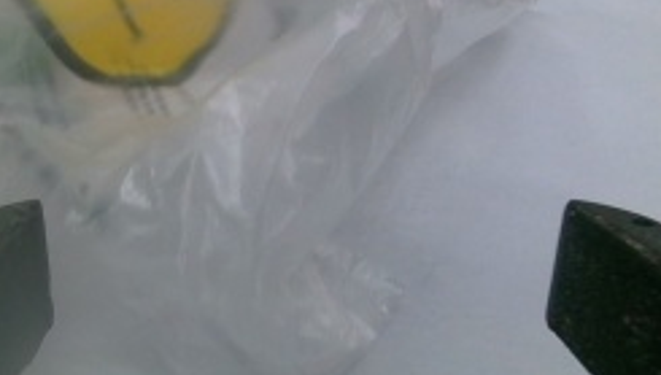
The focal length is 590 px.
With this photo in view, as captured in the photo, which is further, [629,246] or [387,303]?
[387,303]

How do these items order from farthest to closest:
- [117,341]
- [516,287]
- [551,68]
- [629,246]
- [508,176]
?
[551,68] → [508,176] → [516,287] → [117,341] → [629,246]

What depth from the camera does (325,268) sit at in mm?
213

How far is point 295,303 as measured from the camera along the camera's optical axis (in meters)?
0.199

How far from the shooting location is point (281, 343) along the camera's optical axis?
19.3 cm

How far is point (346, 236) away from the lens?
0.225 meters

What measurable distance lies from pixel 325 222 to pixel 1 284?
0.514ft

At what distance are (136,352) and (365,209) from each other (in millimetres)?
102

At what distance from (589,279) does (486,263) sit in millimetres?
138

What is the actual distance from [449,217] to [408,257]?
1.04 inches

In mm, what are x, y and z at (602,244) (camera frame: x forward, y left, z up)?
(86, -37, -8)

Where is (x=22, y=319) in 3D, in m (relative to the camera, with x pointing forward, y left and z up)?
(0.078, 0.044, -0.019)

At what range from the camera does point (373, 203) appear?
23.7cm

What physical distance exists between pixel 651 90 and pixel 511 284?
143 millimetres

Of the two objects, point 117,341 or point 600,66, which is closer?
point 117,341

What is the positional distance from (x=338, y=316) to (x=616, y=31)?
0.233 meters

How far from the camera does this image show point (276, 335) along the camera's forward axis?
19.4cm

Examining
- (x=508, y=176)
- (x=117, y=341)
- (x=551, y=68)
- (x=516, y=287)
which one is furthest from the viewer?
(x=551, y=68)

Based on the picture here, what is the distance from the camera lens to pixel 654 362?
7.8 centimetres

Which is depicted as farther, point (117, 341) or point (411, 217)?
point (411, 217)

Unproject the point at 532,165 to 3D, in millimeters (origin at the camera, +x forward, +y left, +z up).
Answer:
(259, -83, 9)

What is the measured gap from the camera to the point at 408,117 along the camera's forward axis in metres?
0.268

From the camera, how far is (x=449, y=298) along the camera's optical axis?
0.700ft
